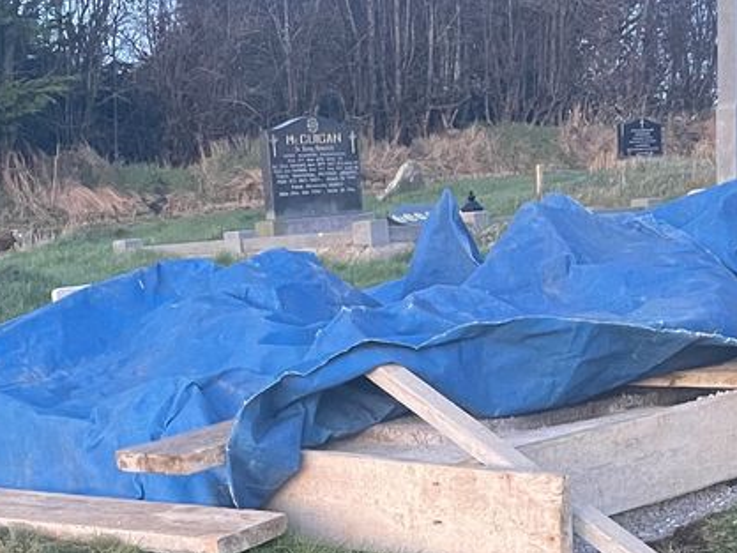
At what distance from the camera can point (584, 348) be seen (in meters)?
3.91

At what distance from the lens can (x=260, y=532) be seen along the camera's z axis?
3046 millimetres

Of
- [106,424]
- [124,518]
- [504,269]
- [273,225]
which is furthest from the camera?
[273,225]

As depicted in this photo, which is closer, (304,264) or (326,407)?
(326,407)

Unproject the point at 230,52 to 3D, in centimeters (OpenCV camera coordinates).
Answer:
(-264, -432, 2227)

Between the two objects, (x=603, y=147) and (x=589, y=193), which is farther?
(x=603, y=147)

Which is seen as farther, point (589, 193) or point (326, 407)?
point (589, 193)

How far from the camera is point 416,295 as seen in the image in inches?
179

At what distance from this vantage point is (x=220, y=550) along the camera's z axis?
2.93 meters

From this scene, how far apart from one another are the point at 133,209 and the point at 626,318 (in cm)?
1393

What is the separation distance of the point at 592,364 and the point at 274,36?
794 inches

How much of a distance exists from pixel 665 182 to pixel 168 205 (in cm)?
737

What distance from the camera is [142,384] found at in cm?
440

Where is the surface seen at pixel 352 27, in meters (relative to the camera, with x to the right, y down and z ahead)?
(-0.34, -5.32, 24.66)

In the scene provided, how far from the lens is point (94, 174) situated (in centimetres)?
1876

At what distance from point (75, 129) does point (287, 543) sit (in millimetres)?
19495

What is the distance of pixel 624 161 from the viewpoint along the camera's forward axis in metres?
18.2

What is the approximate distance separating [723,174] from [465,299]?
20.1 feet

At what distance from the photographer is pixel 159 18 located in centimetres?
2274

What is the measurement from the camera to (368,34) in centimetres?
2440

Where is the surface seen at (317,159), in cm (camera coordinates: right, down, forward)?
(-60, -139, 1377)

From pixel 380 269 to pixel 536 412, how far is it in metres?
5.20

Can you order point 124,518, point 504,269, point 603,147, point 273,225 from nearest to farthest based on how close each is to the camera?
point 124,518, point 504,269, point 273,225, point 603,147
